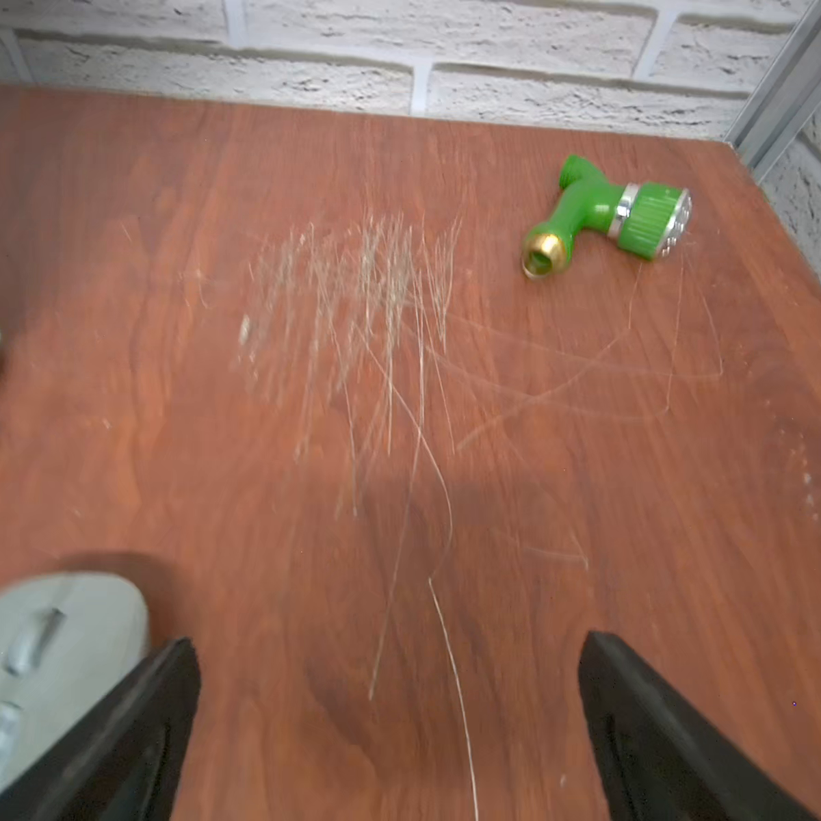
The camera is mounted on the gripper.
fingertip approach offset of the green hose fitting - 0.22 m
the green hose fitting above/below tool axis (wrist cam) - 0.06 m up
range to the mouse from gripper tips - 0.12 m
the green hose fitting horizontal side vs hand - right
